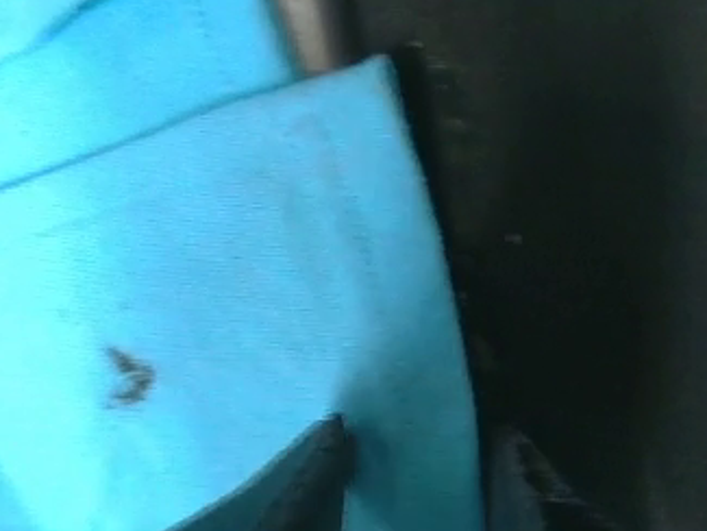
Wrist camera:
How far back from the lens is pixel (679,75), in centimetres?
About 12.4 centimetres.

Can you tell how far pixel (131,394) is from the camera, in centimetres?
About 17.1 centimetres.

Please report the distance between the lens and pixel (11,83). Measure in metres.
About 0.170 metres.

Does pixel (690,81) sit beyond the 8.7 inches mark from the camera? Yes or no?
No.

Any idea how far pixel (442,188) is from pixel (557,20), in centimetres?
About 3.1 centimetres.

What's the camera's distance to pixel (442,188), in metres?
About 0.141 metres.

